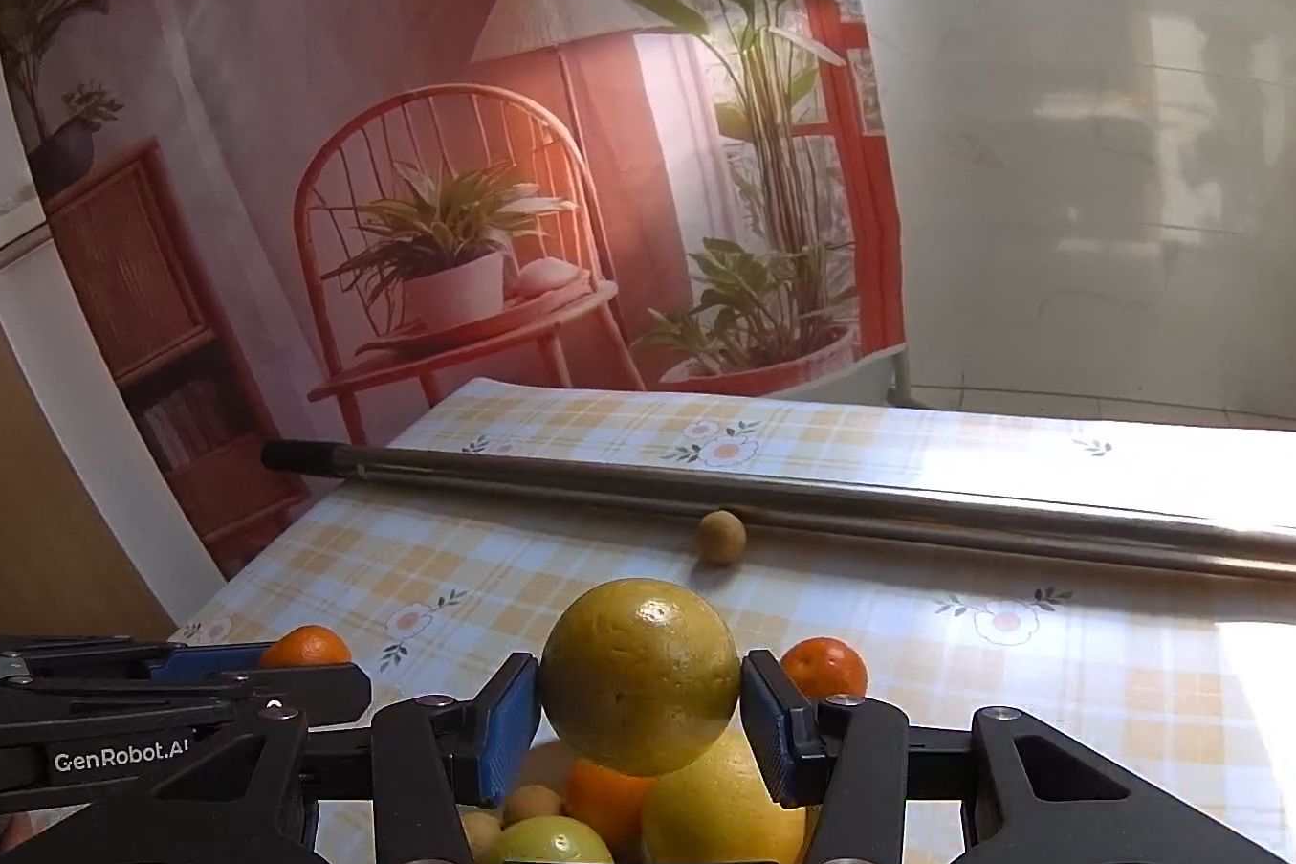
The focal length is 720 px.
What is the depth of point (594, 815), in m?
0.236
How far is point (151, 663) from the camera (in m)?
0.189
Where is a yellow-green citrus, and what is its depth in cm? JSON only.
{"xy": [641, 676], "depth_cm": 13.4}
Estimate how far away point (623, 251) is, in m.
0.973
